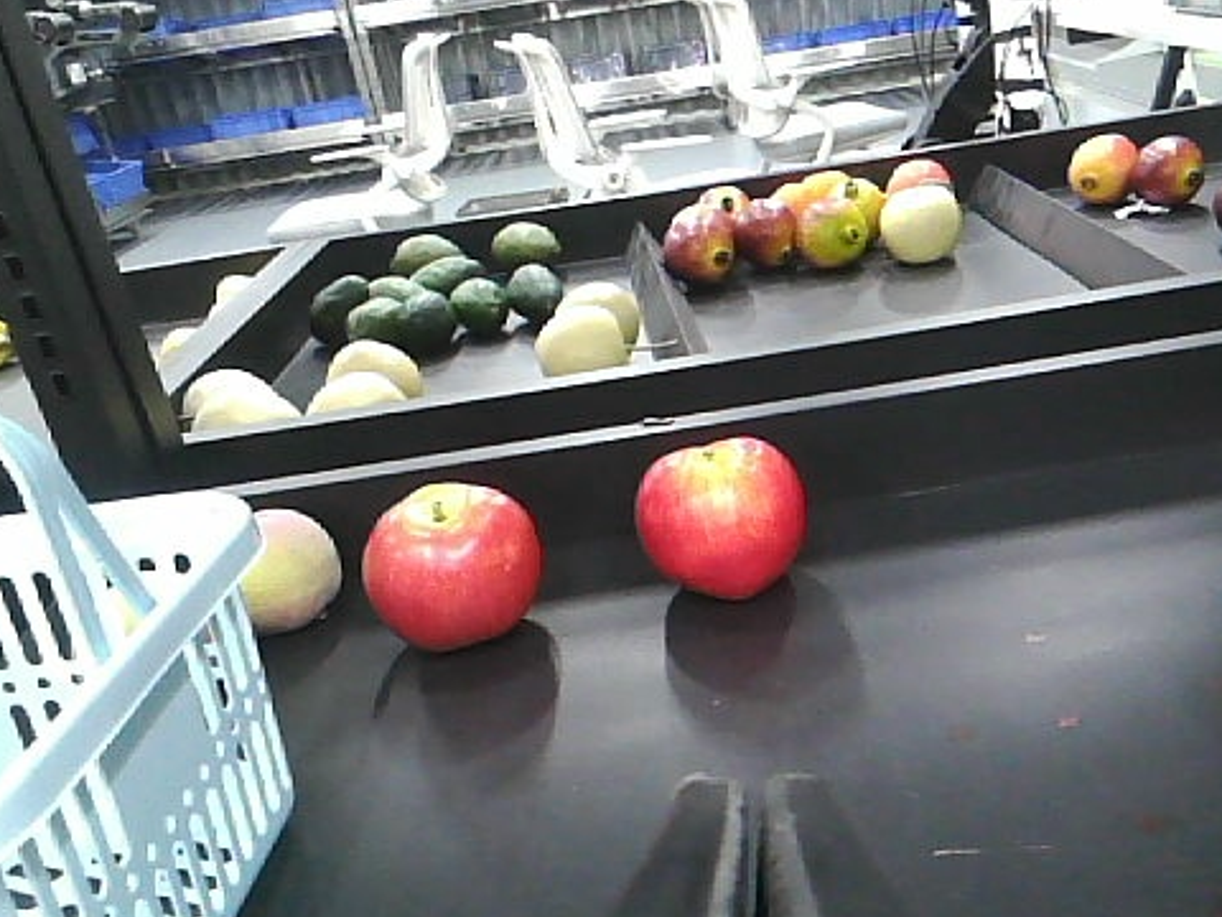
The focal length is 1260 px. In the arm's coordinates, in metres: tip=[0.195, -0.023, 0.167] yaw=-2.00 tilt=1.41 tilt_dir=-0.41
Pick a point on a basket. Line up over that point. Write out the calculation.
Basket: pixel (113, 760)
Going straight down, the gripper lands: below the image
Gap right in the image ≈ -0.235 m
Gap up in the image ≈ 0.256 m
Image right, in the arm's axes = (cos(yaw), sin(yaw)) = (cos(-2.00), sin(-2.00)) = (-0.416, -0.909)
Image up, in the arm's axes = (-sin(yaw), cos(yaw)) = (0.909, -0.416)
Move = gap right · image right + gap up · image up = -0.235 · (-0.416, -0.909) + 0.256 · (0.909, -0.416) = (0.330, 0.107) m
Target = tip + move = (0.195, -0.023) + (0.330, 0.107) = (0.525, 0.084) m
Distance to move = √(0.330² + 0.107²) = 0.347 m
Lined up before moving (within 0.02 m)? 0.347 ≥ 0.02, so no
